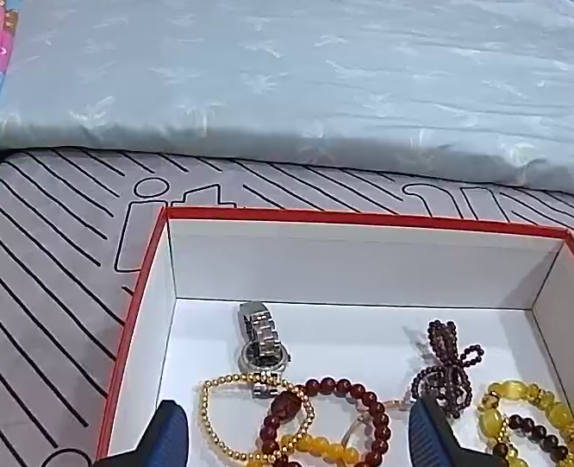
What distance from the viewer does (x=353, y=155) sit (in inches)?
16.25

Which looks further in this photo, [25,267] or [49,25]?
[49,25]

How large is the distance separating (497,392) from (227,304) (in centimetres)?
15.8

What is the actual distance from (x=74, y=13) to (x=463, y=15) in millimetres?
595

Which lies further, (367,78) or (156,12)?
(156,12)

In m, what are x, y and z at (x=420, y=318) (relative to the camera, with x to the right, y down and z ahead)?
(0.078, 0.049, 0.301)

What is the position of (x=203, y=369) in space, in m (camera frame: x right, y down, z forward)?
(-0.043, 0.069, 0.264)

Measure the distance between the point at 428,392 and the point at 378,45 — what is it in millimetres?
454

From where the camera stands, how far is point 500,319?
0.997 ft

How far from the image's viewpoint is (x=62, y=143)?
41.1 cm

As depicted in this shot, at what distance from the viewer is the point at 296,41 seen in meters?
0.571

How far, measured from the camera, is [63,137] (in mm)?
407

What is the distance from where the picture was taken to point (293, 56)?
530 millimetres

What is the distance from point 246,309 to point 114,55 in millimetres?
355

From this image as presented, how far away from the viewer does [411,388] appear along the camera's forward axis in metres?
0.253

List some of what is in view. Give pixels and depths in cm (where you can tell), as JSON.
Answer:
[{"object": "thin gold-bead bracelet", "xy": [222, 413]}, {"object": "silver metal watch", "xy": [263, 344], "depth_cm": 26.0}, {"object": "amber-and-brown bead bracelet", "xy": [541, 426]}, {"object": "dark red bead bracelet", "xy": [339, 426]}]

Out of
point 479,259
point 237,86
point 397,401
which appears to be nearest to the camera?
point 397,401

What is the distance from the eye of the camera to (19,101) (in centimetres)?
42.3
